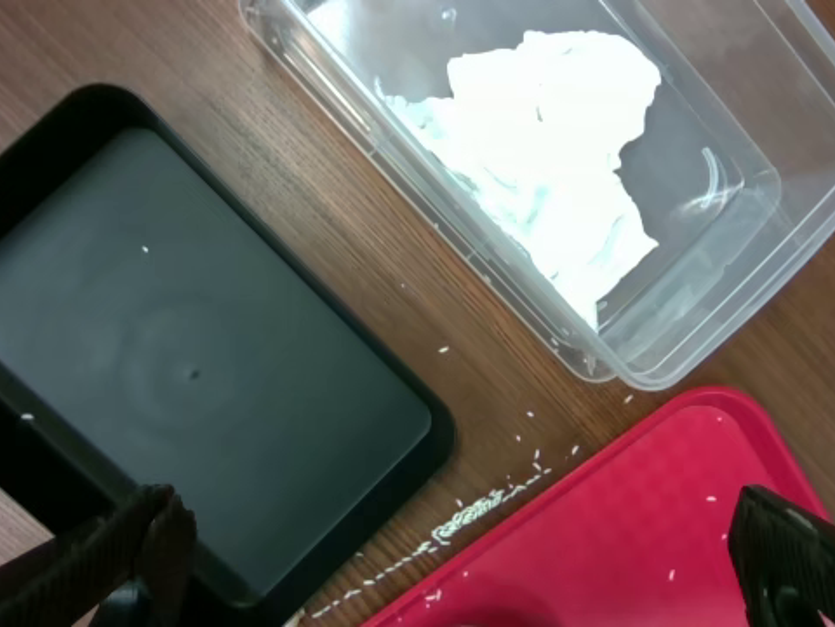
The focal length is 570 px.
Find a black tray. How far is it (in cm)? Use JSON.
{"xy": [138, 354], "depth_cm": 32.0}
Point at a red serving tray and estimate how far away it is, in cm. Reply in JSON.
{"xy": [606, 558], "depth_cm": 36.2}
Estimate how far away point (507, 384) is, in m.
0.352
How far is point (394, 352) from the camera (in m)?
0.342
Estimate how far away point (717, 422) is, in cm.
37.0
